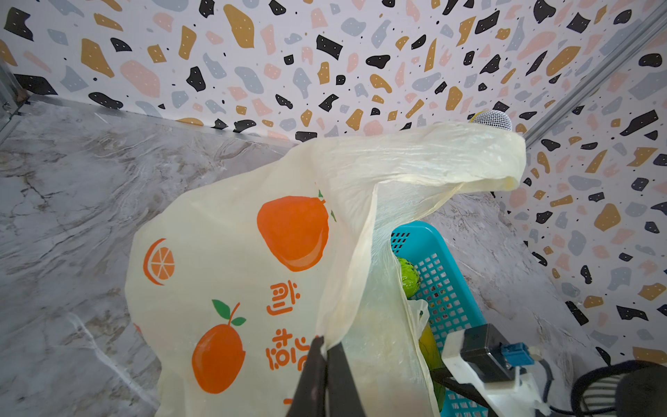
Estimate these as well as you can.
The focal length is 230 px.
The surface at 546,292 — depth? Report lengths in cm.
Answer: Roughly 58.1 cm.
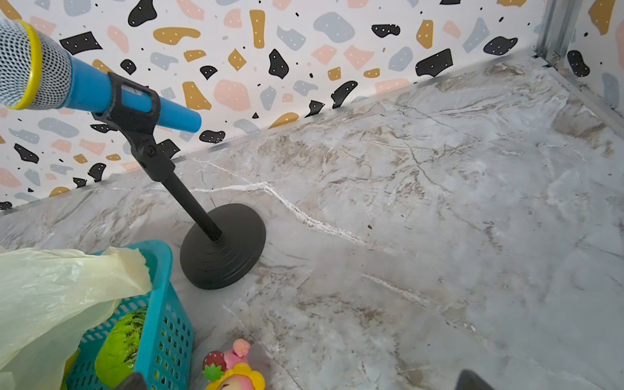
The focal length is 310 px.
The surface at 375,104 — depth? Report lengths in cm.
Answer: Roughly 49.6 cm.
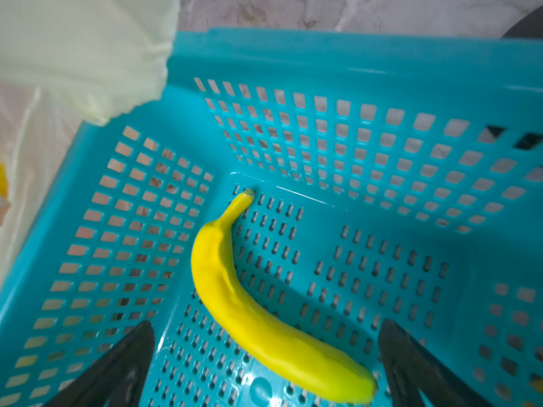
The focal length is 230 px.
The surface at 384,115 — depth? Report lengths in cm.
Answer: Roughly 9.4 cm.
